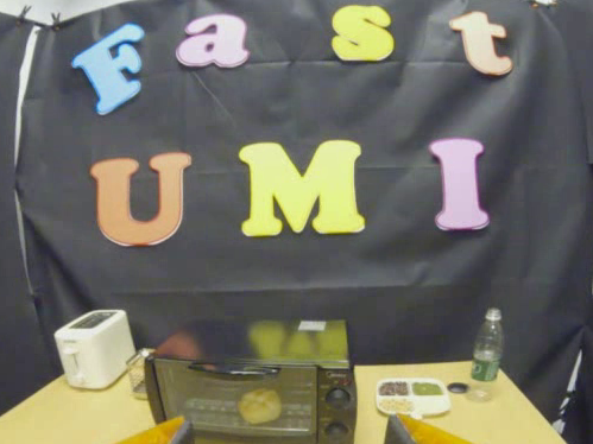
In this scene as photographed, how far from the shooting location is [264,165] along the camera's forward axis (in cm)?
111.5

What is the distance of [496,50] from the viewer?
107.6 centimetres

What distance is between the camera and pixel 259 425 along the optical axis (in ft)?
1.756

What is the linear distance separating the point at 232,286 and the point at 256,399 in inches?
22.08

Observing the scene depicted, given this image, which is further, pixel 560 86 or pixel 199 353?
pixel 560 86

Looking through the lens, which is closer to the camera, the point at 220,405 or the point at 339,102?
the point at 220,405

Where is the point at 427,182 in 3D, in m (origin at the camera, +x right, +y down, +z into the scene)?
(0.385, -0.143, 1.075)

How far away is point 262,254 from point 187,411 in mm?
601

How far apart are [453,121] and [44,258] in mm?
1377

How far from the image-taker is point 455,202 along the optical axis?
1066 millimetres

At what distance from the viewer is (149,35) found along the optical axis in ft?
3.475

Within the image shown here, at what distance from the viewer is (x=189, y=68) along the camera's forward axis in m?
1.091

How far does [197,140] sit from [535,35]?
131.2 centimetres

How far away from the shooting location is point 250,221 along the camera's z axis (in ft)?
3.606

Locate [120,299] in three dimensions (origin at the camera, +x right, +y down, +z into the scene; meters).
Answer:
(-0.524, 0.249, 1.021)

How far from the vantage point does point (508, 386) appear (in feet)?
2.229

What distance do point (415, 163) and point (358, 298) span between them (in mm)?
485

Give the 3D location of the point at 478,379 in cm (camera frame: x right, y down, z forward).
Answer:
(37.8, 34.8, 64.6)

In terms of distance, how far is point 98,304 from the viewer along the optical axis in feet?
3.291

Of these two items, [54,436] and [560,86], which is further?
[560,86]

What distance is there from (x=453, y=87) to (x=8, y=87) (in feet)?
4.650
